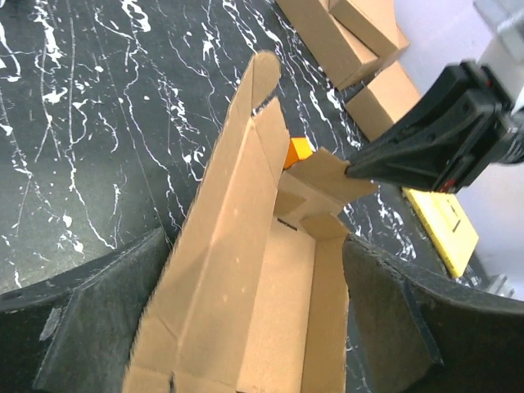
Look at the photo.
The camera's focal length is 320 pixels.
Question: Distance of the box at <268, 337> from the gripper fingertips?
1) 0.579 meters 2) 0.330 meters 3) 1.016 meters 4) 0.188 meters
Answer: 4

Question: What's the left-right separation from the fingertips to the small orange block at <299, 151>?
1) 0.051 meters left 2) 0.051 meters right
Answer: 2

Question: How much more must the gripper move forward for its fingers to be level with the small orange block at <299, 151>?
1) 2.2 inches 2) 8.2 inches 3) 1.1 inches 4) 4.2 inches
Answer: 2

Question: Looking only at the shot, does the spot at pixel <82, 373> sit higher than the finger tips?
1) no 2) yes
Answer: 1

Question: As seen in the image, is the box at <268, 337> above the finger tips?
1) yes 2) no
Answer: 2

